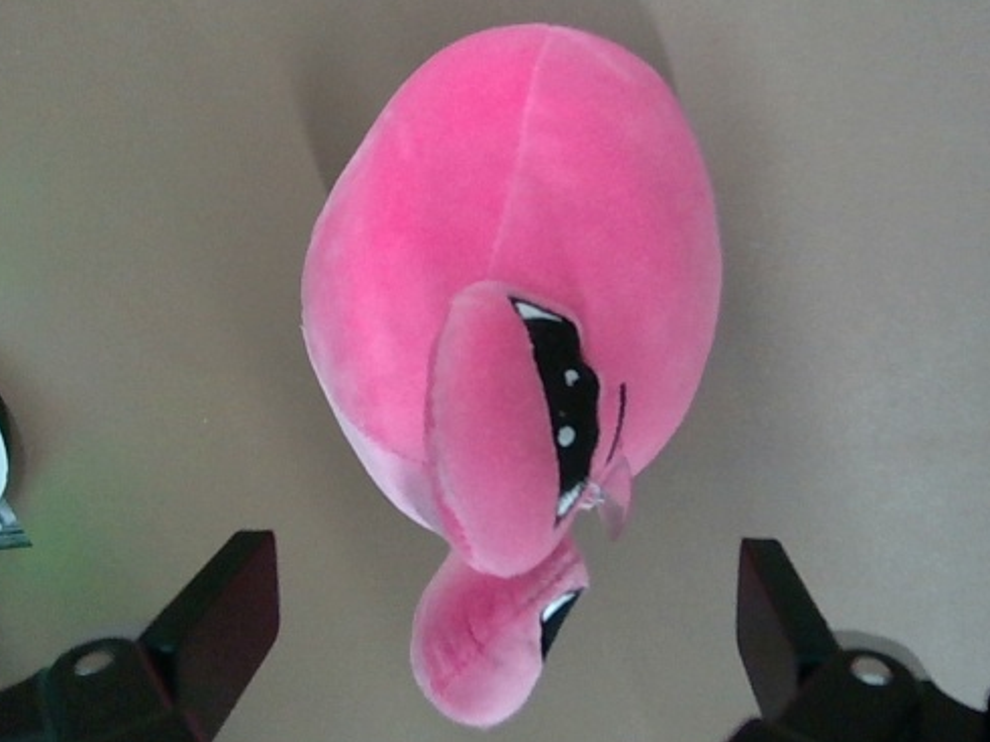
how far do the fingers have to go forward to get to the small pale-pink puppy plush
(Unit: mm) Digits only. -> 15
Which direction along the image's vertical axis must the gripper shift to point at the small pale-pink puppy plush? -> up
Give me the side offset to the small pale-pink puppy plush, measured from the fingertips. (Unit: mm) -> right: 7
